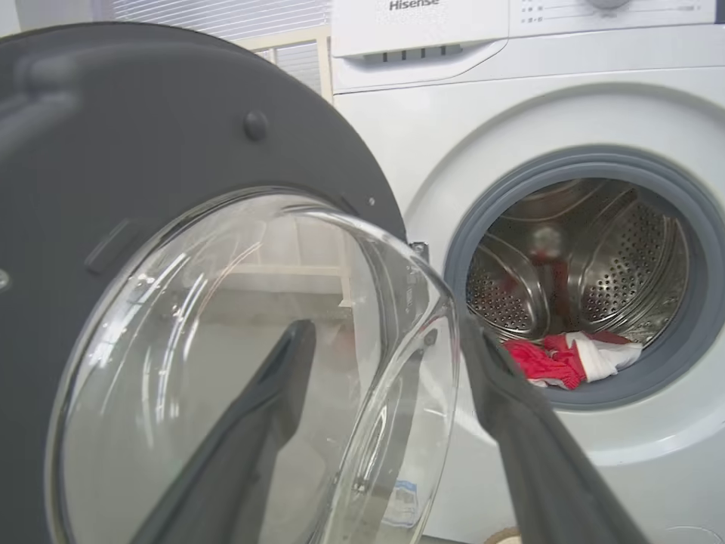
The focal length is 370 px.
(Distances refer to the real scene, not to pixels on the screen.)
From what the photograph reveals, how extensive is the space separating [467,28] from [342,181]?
0.239 meters

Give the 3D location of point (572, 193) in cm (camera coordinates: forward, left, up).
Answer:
(68.5, -40.8, 15.3)

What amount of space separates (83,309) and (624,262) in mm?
847

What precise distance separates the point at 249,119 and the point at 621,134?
14.68 inches

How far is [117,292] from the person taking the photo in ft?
0.553

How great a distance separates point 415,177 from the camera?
43.9 centimetres

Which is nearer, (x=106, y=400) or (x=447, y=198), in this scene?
(x=106, y=400)

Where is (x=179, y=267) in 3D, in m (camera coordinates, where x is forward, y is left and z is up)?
(0.195, 0.091, 0.002)

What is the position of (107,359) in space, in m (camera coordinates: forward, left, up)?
(0.166, 0.109, -0.038)

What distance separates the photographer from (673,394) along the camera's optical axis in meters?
0.412

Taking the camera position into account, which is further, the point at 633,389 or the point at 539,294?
the point at 539,294

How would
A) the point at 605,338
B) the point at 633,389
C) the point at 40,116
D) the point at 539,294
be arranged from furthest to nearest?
the point at 539,294 → the point at 605,338 → the point at 633,389 → the point at 40,116

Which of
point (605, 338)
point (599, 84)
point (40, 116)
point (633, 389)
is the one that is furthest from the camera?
point (605, 338)

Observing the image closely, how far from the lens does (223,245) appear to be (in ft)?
0.705

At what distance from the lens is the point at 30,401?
143 mm

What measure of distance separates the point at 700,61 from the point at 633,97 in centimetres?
6.2

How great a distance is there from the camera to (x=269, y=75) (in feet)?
0.771

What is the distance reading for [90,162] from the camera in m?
0.158

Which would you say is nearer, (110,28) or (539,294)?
(110,28)

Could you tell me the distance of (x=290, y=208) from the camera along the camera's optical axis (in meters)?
0.251

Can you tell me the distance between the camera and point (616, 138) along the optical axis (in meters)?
0.370

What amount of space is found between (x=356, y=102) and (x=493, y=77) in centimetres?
15.6

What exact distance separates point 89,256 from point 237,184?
0.085 meters
